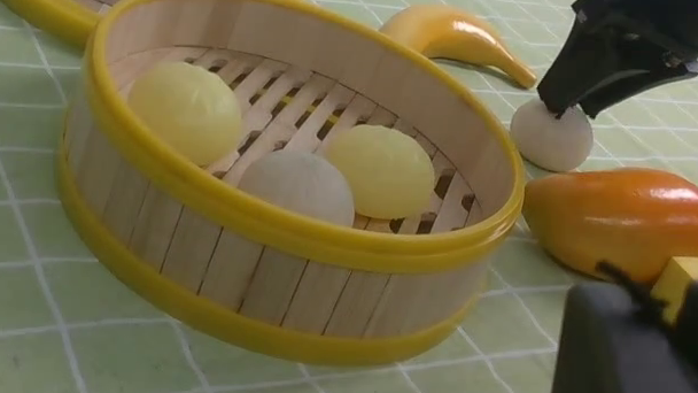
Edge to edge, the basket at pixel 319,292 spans 193 mm.
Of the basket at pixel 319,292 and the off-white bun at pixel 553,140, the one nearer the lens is the basket.
